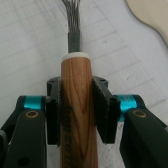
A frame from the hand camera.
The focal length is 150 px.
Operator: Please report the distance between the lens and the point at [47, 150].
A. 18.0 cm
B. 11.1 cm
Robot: B
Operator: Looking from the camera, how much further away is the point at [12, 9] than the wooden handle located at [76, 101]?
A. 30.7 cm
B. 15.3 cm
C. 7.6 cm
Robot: C
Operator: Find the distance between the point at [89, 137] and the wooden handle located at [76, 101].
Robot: 2.0 cm.
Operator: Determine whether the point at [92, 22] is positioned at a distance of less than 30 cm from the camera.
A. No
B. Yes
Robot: B
